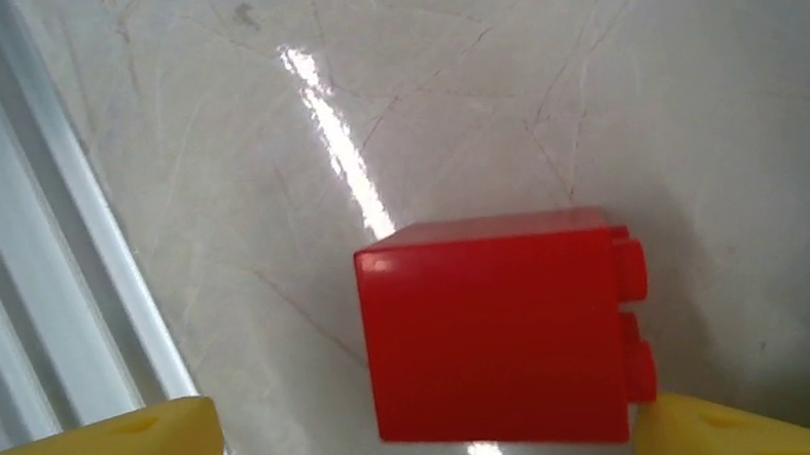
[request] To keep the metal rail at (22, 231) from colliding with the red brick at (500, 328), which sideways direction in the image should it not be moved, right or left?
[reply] right
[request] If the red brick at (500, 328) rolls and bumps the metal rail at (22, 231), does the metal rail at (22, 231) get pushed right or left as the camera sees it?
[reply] left
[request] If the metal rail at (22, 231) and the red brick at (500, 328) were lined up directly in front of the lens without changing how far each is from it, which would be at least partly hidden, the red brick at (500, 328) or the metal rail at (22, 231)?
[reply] the metal rail
